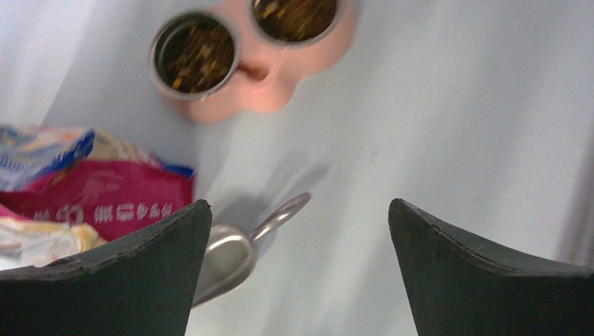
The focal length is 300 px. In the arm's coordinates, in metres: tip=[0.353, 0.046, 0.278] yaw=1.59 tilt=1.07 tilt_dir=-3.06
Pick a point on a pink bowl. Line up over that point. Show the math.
Pink bowl: pixel (258, 91)
Spot straight below the gripper: (325, 216)
Offset right in the picture ≈ -0.080 m
Offset up in the picture ≈ 0.162 m
Picture right, in the arm's axes = (cos(yaw), sin(yaw)) = (cos(1.59), sin(1.59)) = (-0.019, 1.000)
Picture up, in the arm's axes = (-sin(yaw), cos(yaw)) = (-1.000, -0.019)
Move = offset right × picture right + offset up × picture up = -0.080 × (-0.019, 1.000) + 0.162 × (-1.000, -0.019) = (-0.160, -0.083) m
Target = tip + move = (0.353, 0.046) + (-0.160, -0.083) = (0.193, -0.037) m
Length of the move = √((-0.160)² + (-0.083)²) = 0.180 m
Lined up before the move (within 0.02 m)? 0.180 ≥ 0.02, so no
